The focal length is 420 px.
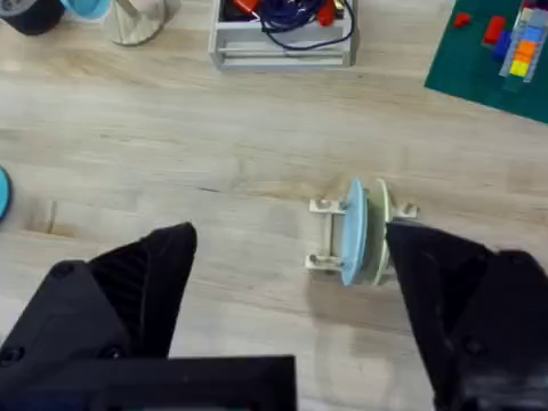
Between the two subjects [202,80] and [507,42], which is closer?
[507,42]

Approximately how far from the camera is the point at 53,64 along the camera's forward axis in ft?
2.07

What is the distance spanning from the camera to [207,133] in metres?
0.57

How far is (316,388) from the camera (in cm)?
48.0

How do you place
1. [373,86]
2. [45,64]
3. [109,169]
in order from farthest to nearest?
[45,64] > [109,169] > [373,86]

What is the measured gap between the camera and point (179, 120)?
22.73 inches

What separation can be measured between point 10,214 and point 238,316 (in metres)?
0.35

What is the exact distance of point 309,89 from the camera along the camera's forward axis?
1.815ft

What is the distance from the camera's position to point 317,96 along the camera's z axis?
21.61 inches

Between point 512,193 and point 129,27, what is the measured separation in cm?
56.3

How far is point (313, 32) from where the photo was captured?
52.8 centimetres

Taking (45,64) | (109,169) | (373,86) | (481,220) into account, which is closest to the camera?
(481,220)

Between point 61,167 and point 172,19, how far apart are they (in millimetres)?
265

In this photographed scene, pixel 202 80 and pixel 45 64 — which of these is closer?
pixel 202 80

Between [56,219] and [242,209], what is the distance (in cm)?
26.0

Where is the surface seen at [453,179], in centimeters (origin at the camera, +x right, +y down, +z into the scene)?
(21.7, -3.1, 49.7)

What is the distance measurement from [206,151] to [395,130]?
0.815ft

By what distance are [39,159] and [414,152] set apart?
1.694ft

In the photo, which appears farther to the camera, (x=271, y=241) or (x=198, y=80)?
(x=198, y=80)

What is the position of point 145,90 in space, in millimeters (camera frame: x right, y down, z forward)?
(-182, -163, 596)

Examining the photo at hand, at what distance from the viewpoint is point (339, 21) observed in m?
0.52

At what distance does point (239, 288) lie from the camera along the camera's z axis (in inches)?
20.40

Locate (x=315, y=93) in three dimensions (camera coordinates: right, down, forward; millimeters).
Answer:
(55, -150, 551)
